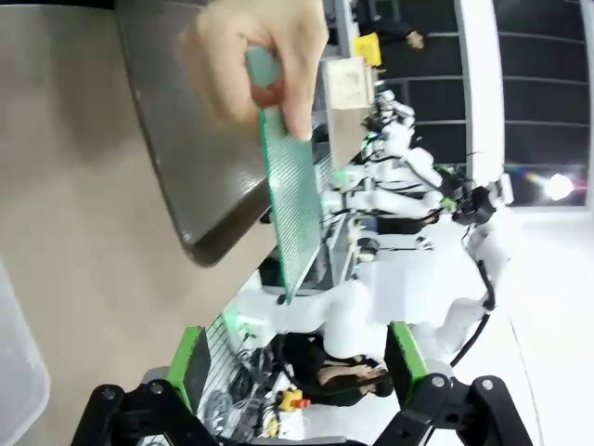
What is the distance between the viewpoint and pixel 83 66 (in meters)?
0.34

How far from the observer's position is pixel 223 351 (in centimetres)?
94.1

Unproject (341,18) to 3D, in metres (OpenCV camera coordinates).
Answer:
(0.333, -1.621, 2.253)

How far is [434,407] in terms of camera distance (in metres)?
0.09

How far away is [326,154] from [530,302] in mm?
3030

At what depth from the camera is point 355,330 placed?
2.948 ft

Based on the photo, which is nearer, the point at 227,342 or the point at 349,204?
the point at 227,342

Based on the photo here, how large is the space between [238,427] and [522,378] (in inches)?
107.66

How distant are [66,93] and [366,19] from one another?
5578 mm

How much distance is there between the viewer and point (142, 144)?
472 millimetres

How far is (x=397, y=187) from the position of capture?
7.180ft

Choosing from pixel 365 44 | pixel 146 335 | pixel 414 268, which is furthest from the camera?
pixel 414 268

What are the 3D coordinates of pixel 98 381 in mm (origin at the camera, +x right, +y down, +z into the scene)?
(-276, 215, 369)

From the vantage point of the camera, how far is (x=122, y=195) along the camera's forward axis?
437mm

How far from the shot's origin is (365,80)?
5.197 feet

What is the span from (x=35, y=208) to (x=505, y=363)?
3.50 metres

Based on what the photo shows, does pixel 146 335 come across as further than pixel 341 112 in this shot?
No

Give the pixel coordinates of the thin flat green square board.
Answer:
[294,213]
